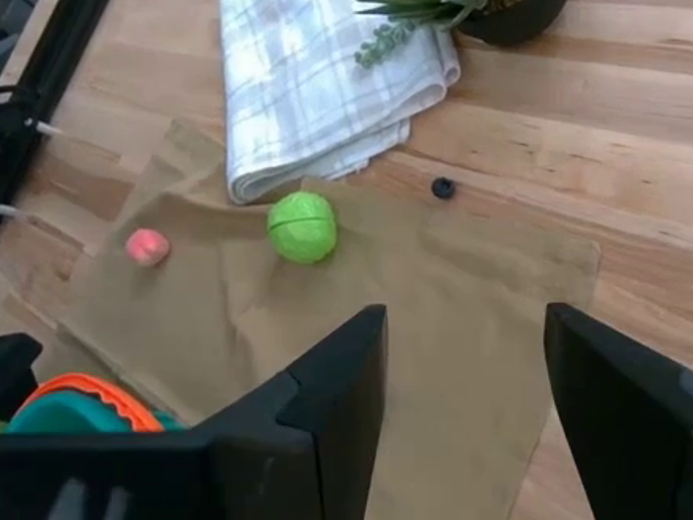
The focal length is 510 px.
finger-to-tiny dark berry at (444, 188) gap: 25.0 centimetres
